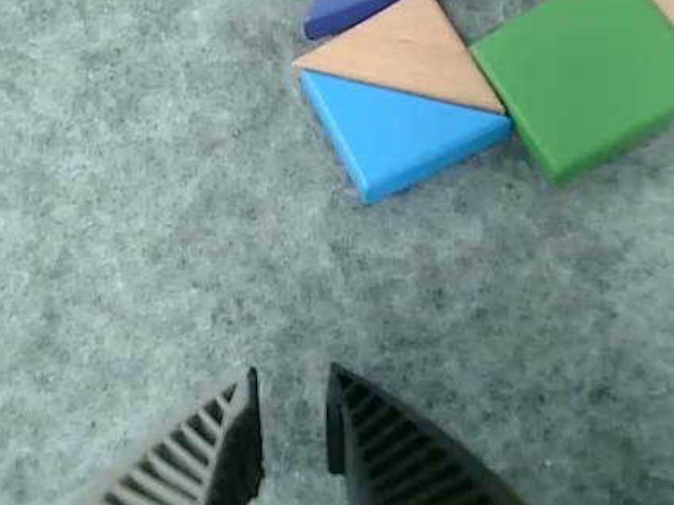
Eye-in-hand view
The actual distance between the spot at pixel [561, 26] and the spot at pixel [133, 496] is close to 4.7 inches.
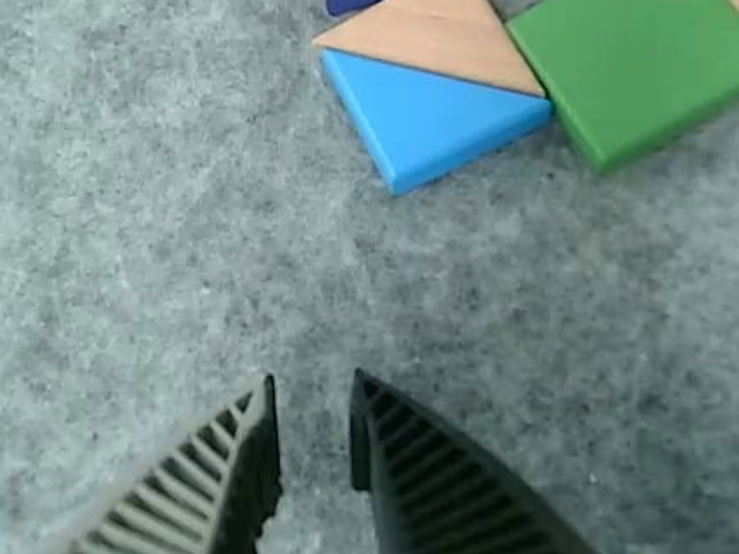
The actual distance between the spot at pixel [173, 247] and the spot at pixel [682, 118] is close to 4.0 inches.
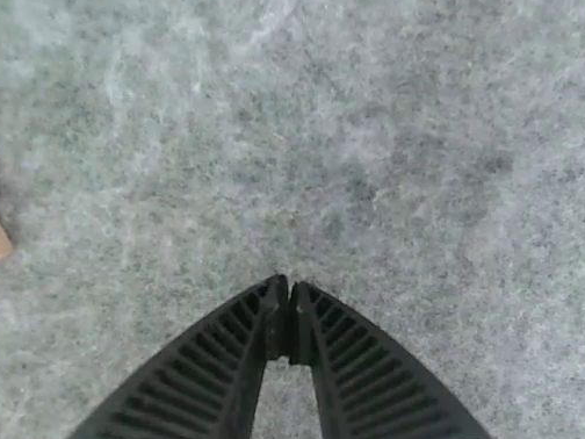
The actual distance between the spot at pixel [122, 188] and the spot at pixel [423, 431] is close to 3.7 inches.
